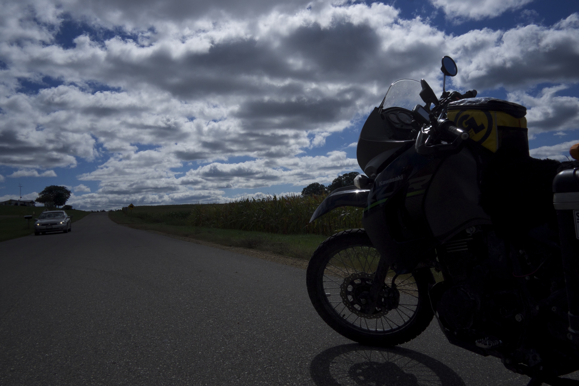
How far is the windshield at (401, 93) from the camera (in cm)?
200.3
